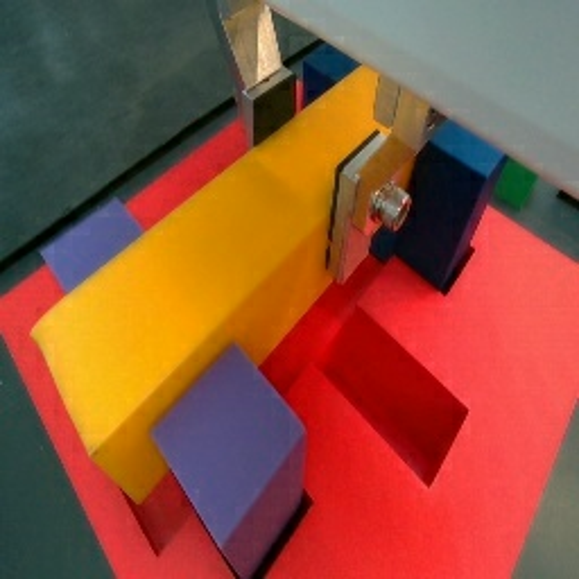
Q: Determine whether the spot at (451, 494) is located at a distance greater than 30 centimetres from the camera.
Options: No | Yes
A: No
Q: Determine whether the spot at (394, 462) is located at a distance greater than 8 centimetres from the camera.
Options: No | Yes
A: Yes
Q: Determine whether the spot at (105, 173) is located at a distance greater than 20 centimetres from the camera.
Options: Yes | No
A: Yes
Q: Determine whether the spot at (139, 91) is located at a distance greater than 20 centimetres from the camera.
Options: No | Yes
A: Yes
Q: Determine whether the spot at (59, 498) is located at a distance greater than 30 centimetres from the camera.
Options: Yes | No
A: No
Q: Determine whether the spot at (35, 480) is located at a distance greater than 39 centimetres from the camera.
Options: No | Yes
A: No
